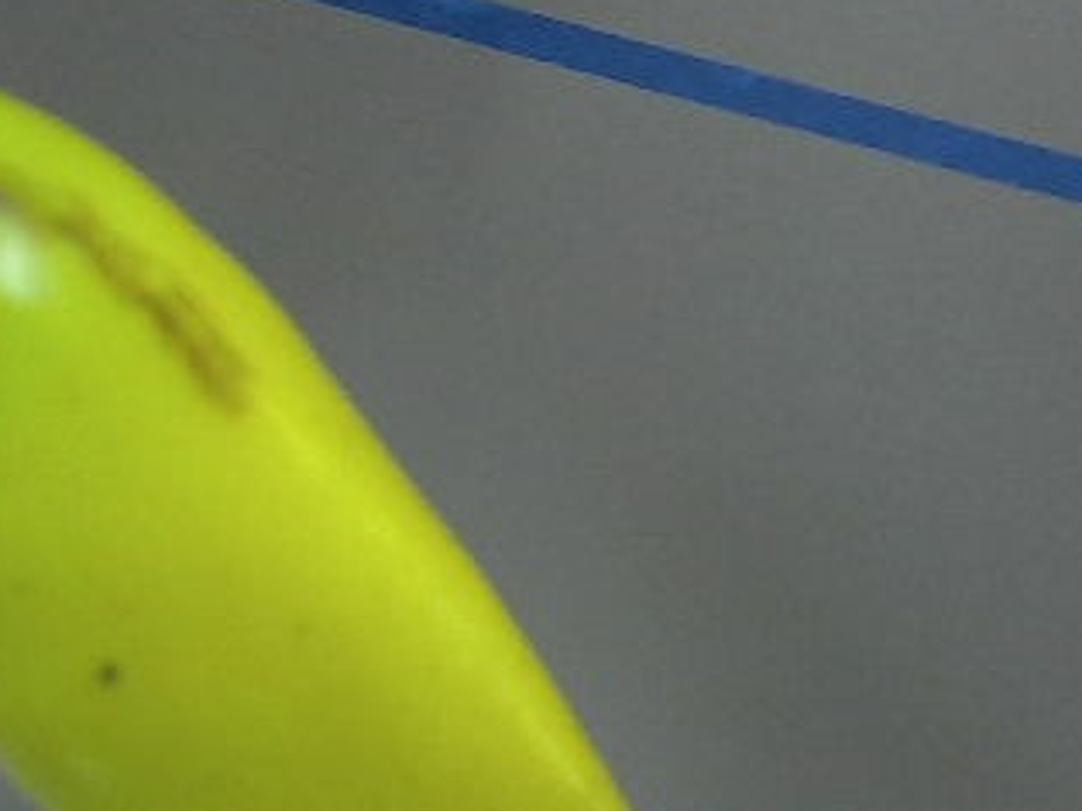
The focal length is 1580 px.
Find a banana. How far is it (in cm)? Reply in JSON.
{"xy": [60, 448], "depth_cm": 10.6}
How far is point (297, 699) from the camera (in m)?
0.11
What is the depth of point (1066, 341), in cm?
36.0
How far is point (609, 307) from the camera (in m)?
0.37
